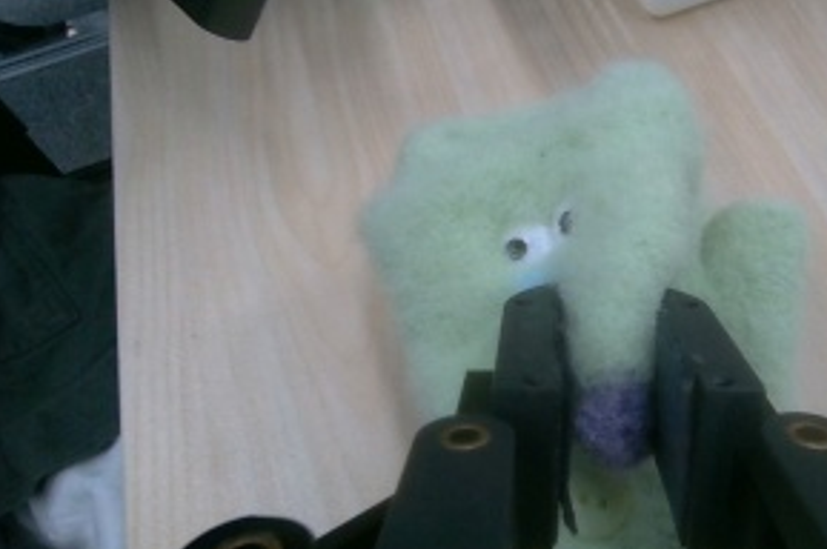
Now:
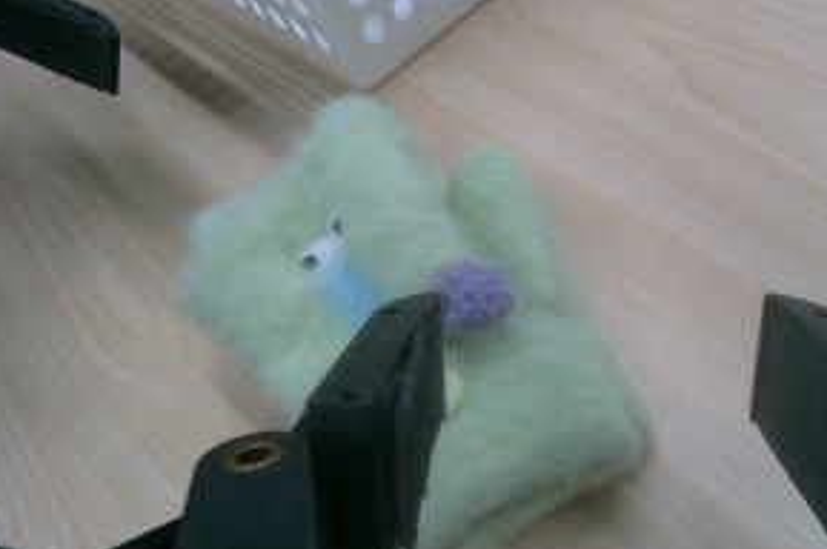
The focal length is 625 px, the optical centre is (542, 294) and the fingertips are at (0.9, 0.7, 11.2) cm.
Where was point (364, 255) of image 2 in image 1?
[575, 282]
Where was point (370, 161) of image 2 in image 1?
[639, 171]
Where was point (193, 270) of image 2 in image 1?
[390, 199]
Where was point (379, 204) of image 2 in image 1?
[615, 232]
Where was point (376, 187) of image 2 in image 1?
[625, 208]
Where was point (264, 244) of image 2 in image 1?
[477, 207]
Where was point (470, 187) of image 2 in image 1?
[741, 248]
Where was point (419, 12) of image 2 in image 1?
out of view
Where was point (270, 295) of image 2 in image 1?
[459, 275]
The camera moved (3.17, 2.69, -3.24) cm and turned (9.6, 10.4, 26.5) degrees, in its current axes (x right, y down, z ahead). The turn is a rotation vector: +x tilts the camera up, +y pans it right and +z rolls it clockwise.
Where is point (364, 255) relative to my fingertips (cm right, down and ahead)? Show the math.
Same point in image 1: (575, 282)
Lens distortion: small
Corrected for the turn = (575, 282) rotated by (-9.6, -10.4, -26.5) degrees = (480, 397)
Shift in y = 397 - 255 = 142 px
Pixels from centre = 397 - 294 = 103 px
Depth = (focal length * move down - pixels from centre * move ahead) / shift = (625 * 2.69 - 103 * (-3.24)) / 142 = (1681.25 - (-333.72)) / 142 = 2014.97 / 142 = 14.2 cm
Right of the camera = (x - centre x) * depth / focal length = (364 - 542) * 14.2 / 625 = -4.0 cm
Down from the camera = (y - centre y) * depth / focal length = (255 - 294) * 14.2 / 625 = -0.9 cm
From the fingertips = (right, down, depth) - fingertips = (-4.0, -0.9, 14.2) - (0.9, 0.7, 11.2) = (-4.9, -1.6, 3.0) cm
Is that point where the fingertips would close? no
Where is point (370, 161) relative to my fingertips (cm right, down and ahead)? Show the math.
Same point in image 1: (639, 171)
Lens distortion: small
Corrected for the turn = (639, 171) rotated by (-9.6, -10.4, -26.5) degrees = (488, 270)
Shift in x = 488 - 370 = 118 px
Pixels from centre = 488 - 542 = -54 px
Depth = (focal length * move right - pixels from centre * move ahead) / shift = (625 * 3.17 - (-54) * (-3.24)) / 118 = (1981.25 - 174.96) / 118 = 1806.29 / 118 = 15.3 cm
Right of the camera = (x - centre x) * depth / focal length = (370 - 542) * 15.3 / 625 = -4.2 cm
Down from the camera = (y - centre y) * depth / focal length = (161 - 294) * 15.3 / 625 = -3.3 cm
From the fingertips = (right, down, depth) - fingertips = (-4.2, -3.3, 15.3) - (0.9, 0.7, 11.2) = (-5.1, -4.0, 4.1) cm
Is that point where the fingertips would close? no
